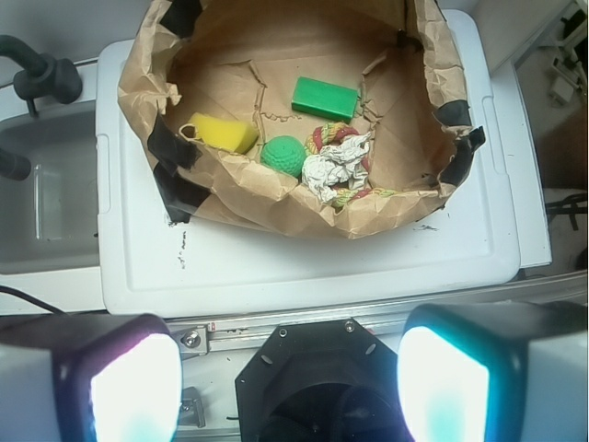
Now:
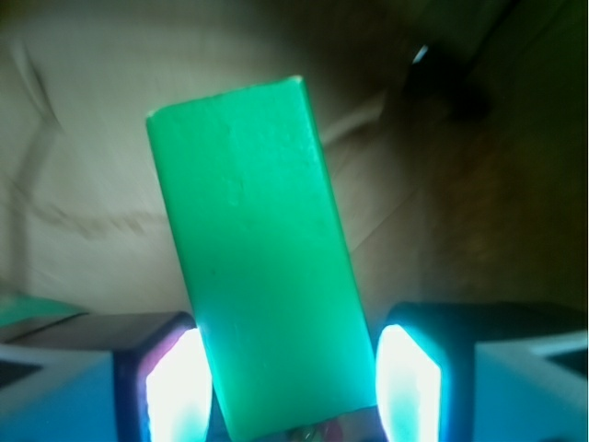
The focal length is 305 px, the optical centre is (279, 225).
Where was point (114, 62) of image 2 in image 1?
[280, 57]
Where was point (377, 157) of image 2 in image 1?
[391, 72]
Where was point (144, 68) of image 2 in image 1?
[291, 57]
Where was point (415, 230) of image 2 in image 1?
[413, 100]
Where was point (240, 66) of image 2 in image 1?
[326, 48]
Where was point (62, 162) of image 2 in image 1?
[270, 96]
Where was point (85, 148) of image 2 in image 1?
[276, 90]
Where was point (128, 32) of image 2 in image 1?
[282, 44]
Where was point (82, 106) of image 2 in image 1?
[272, 75]
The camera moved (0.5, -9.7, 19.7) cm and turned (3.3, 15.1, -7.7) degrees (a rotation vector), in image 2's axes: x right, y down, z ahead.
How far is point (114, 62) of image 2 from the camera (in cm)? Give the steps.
Match in image 1: (280, 57)
Lens distortion: too large to triangulate
Depth ≈ 11.2 cm
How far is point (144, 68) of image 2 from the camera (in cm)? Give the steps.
Match in image 1: (291, 57)
Lens distortion: too large to triangulate
Depth ≈ 11.5 cm
